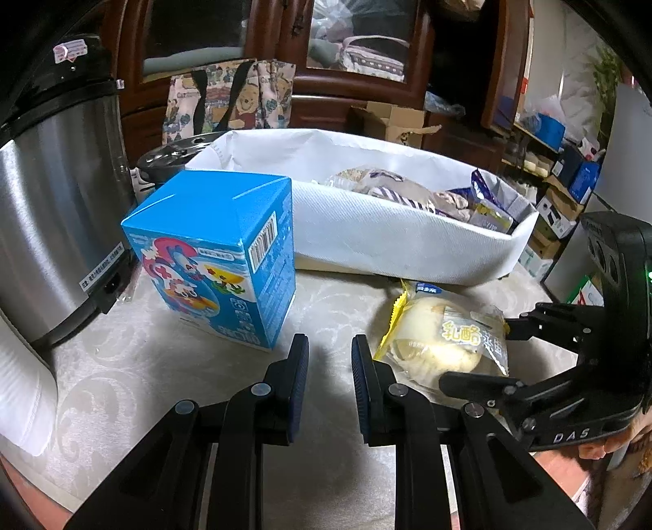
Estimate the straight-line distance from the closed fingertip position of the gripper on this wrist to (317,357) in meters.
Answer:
0.040

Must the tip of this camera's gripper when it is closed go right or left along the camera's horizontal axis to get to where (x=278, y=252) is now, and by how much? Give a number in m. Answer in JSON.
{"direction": "left", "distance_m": 0.028}

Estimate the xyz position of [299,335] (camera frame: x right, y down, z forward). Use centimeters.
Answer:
(-1.5, 2.7, 11.7)

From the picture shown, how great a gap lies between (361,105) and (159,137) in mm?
496

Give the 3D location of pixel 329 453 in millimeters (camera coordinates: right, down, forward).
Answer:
(-1, 99, 117)

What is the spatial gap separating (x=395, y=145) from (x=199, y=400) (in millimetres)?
304

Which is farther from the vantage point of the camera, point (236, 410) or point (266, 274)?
point (266, 274)

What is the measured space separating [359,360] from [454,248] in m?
0.102

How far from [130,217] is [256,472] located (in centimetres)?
13.1

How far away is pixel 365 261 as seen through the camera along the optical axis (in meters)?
0.174

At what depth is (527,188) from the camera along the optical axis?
3.205 feet

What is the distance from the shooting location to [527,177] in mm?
954

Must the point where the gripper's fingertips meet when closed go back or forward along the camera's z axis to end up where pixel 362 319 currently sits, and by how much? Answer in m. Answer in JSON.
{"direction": "forward", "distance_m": 0.063}

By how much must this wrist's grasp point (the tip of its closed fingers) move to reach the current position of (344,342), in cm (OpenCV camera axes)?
(1.0, 1.2, 4.6)

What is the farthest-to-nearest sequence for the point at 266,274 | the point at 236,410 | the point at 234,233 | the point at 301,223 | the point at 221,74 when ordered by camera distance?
the point at 221,74, the point at 301,223, the point at 266,274, the point at 234,233, the point at 236,410

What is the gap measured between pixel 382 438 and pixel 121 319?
0.719 ft

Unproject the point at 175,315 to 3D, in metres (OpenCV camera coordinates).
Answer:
(-0.126, 0.030, 0.174)

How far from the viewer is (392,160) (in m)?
0.260

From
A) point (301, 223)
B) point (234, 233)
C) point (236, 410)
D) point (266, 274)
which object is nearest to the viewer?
point (236, 410)

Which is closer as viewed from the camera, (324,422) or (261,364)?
(324,422)

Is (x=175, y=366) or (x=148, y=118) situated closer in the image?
(x=175, y=366)

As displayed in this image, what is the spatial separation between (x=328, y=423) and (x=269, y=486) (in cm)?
5.3

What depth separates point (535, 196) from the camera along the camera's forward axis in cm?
100.6

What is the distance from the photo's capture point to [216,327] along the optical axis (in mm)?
153

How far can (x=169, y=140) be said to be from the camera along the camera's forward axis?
342 mm

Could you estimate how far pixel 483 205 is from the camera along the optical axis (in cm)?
20.5

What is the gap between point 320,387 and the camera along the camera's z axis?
148 millimetres
